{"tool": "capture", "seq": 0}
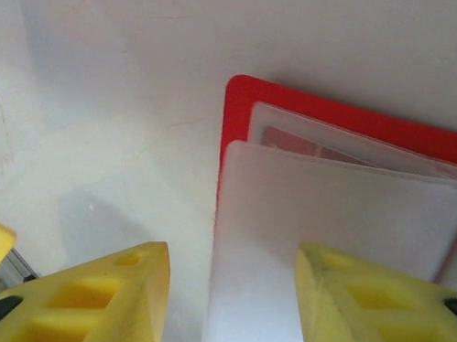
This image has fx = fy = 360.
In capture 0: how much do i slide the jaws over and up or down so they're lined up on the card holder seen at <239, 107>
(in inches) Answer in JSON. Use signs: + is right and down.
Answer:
{"right_in": 0.1, "down_in": -0.8}
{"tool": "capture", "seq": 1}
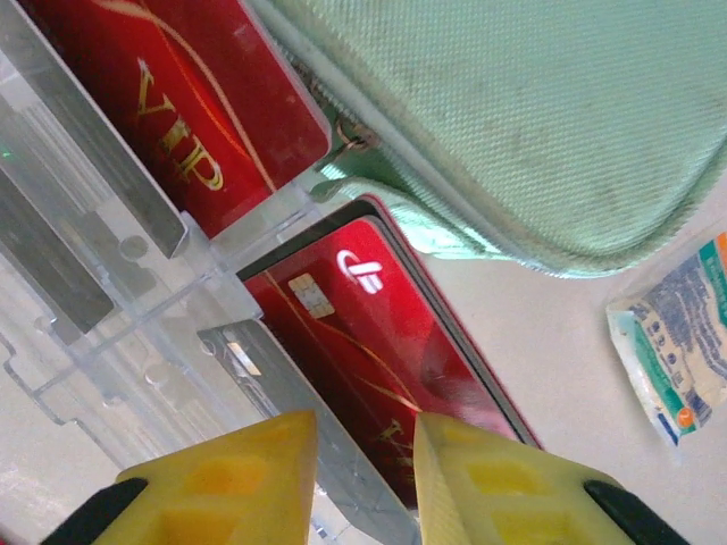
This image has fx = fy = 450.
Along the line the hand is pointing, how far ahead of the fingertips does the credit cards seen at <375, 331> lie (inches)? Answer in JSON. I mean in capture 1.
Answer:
{"result_in": 0.3}
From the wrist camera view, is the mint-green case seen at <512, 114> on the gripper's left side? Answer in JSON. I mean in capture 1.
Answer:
{"result": false}
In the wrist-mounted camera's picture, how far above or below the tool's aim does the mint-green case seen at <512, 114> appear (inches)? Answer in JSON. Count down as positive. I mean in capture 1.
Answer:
{"down_in": -2.3}
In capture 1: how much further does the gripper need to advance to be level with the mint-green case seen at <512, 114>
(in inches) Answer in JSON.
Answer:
{"result_in": 2.0}
